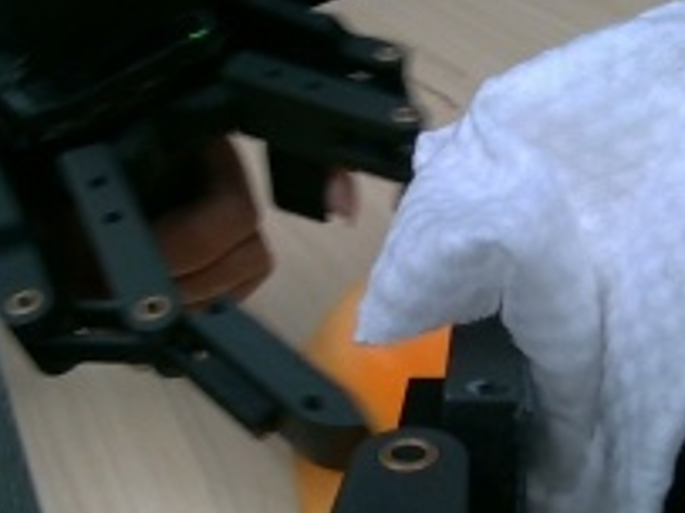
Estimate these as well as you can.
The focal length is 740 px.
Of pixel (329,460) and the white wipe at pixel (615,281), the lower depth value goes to the white wipe at pixel (615,281).
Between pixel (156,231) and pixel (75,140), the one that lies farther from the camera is pixel (156,231).
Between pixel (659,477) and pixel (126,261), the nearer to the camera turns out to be pixel (659,477).
